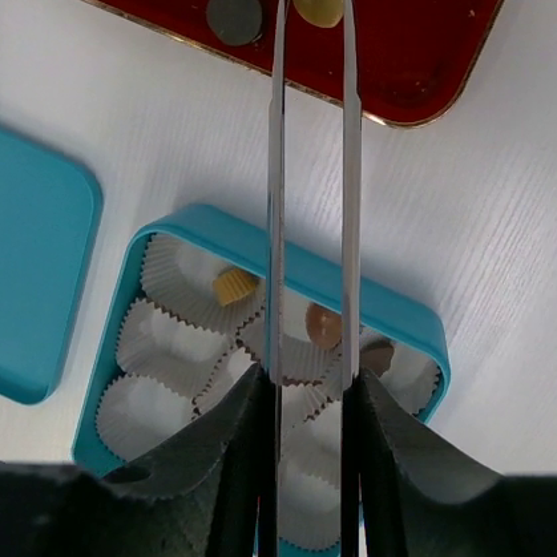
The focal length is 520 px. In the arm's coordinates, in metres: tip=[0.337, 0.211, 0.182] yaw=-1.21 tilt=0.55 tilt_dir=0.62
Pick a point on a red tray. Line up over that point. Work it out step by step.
Red tray: pixel (420, 41)
Going straight down, the gripper lands at: (361, 243)
Offset right in the image: about 0.028 m
Offset up in the image: about 0.107 m
Image right, in the arm's axes = (cos(yaw), sin(yaw)) = (cos(-1.21), sin(-1.21)) = (0.353, -0.936)
Image up, in the arm's axes = (-sin(yaw), cos(yaw)) = (0.936, 0.353)
Move = offset right * image right + offset up * image up = 0.028 * (0.353, -0.936) + 0.107 * (0.936, 0.353) = (0.110, 0.012) m
New position = tip + move = (0.337, 0.211) + (0.110, 0.012) = (0.447, 0.223) m
Length of the move = sqrt(0.110^2 + 0.012^2) = 0.111 m
Lined up to begin with (within 0.02 m)? 0.111 >= 0.02, so no
